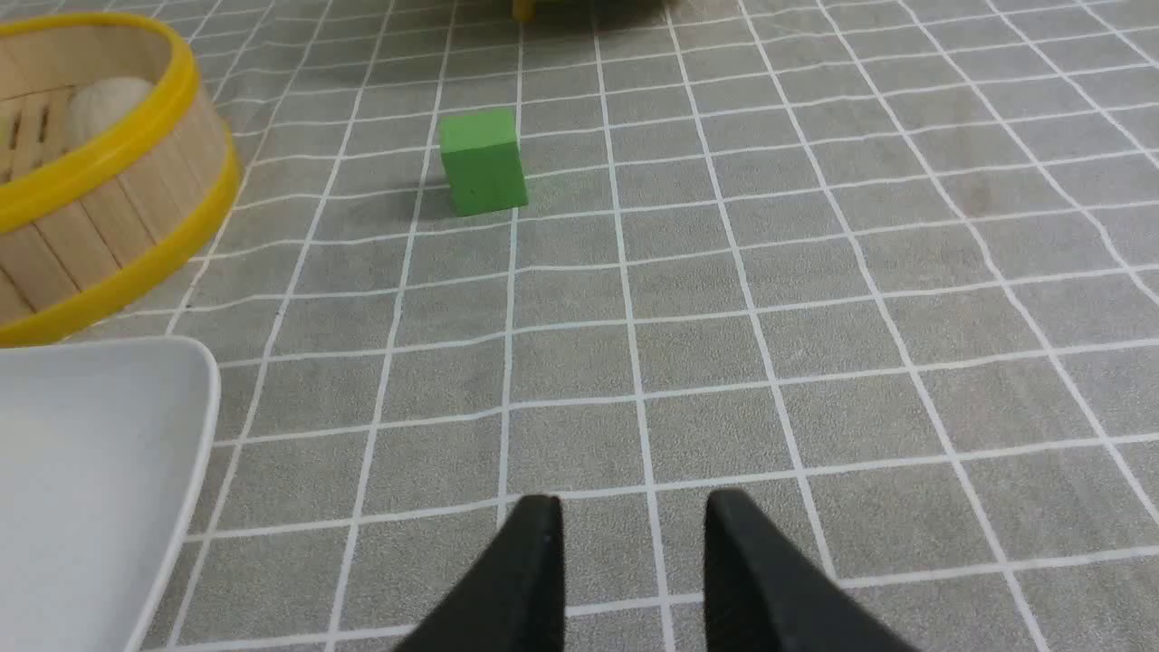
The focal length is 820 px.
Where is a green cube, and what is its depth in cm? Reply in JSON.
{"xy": [482, 161], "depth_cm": 38.5}
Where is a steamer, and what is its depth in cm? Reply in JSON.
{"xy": [110, 225], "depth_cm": 35.8}
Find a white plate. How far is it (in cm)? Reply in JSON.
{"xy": [82, 470], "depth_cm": 29.3}
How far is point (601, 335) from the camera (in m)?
0.329
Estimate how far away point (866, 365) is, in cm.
30.3
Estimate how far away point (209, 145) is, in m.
0.414
